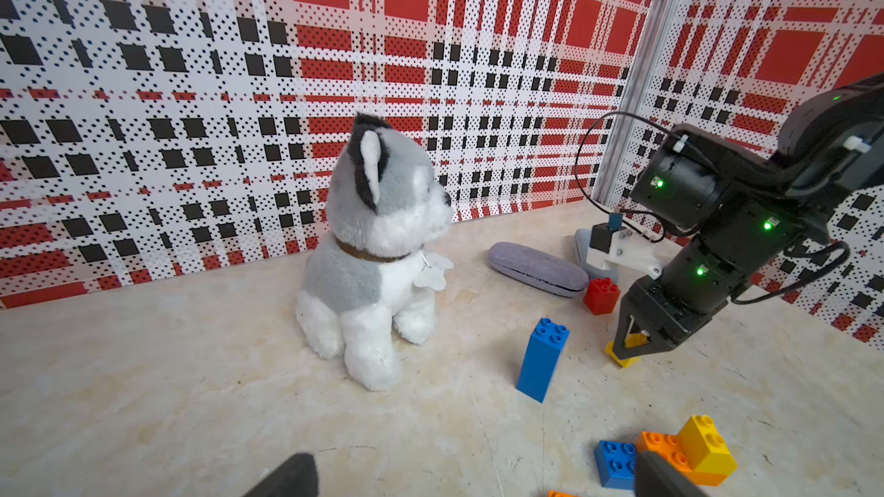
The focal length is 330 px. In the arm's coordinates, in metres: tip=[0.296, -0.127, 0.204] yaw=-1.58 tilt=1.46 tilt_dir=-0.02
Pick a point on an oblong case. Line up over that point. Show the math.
Oblong case: pixel (536, 269)
Going straight down, the gripper lands: below the image
Offset right in the image ≈ 0.114 m
Offset up in the image ≈ 0.374 m
Image right, in the arm's axes = (cos(yaw), sin(yaw)) = (cos(-1.58), sin(-1.58)) = (-0.009, -1.000)
Image up, in the arm's axes = (-sin(yaw), cos(yaw)) = (1.000, -0.009)
Move = offset right × image right + offset up × image up = 0.114 × (-0.009, -1.000) + 0.374 × (1.000, -0.009) = (0.373, -0.117) m
Target = tip + move = (0.296, -0.127) + (0.373, -0.117) = (0.669, -0.244) m
Distance to move = √(0.373² + (-0.117)²) = 0.391 m
Lined up to begin with (within 0.02 m)? 0.391 ≥ 0.02, so no
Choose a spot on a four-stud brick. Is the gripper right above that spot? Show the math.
Four-stud brick: pixel (601, 296)
Going straight down, the gripper lands: below the image
Offset right in the image ≈ 0.201 m
Offset up in the image ≈ 0.330 m
Image right, in the arm's axes = (cos(yaw), sin(yaw)) = (cos(-1.58), sin(-1.58)) = (-0.009, -1.000)
Image up, in the arm's axes = (-sin(yaw), cos(yaw)) = (1.000, -0.009)
Move = offset right × image right + offset up × image up = 0.201 × (-0.009, -1.000) + 0.330 × (1.000, -0.009) = (0.328, -0.204) m
Target = tip + move = (0.296, -0.127) + (0.328, -0.204) = (0.624, -0.331) m
Distance to move = √(0.328² + (-0.204)²) = 0.386 m
Lined up (within 0.02 m)? 0.386 ≥ 0.02, so no
